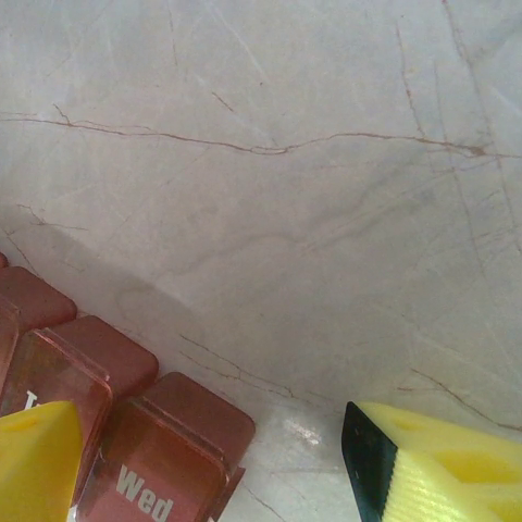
> Ignoring left-right and up-down, how far ahead of the fingers along the gripper's pointing direction is the dark red-brown four-compartment plastic strip near (48, 348), in centimeters? Don't use digits.
One centimetre.
> The dark red-brown four-compartment plastic strip near (48, 348): lateral and vertical shift needed to align the TCP, in centimeters? Don't use digits.
Four centimetres to the left and one centimetre up.
